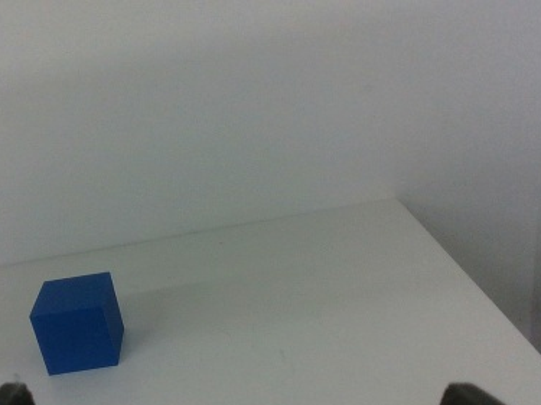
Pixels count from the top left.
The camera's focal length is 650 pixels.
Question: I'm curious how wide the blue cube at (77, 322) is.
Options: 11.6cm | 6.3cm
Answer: 6.3cm

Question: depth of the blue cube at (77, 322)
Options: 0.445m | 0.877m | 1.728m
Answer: 0.445m

